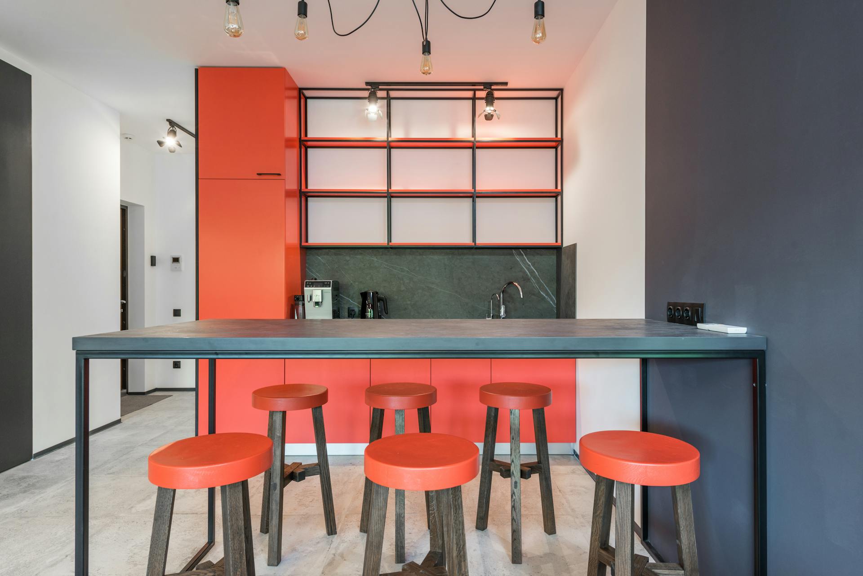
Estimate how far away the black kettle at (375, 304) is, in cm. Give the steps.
Opposite edges: (374, 290), (374, 318)
Actual size across the view ≈ 22.9 cm
Apparent size = 318 − 290 = 28 px
Focal length ≈ 430 px
Distance = focal length × actual size / apparent size = 430 × 22.9 / 28 = 351.7 cm
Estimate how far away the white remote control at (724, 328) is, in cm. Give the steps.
Opposite edges: (696, 325), (746, 332)
Actual size across the view ≈ 16.3 cm
Apparent size = √((746 − 696)² + (332 − 325)²) = 50 px
Distance = focal length × actual size / apparent size = 430 × 16.3 / 50 = 140.2 cm
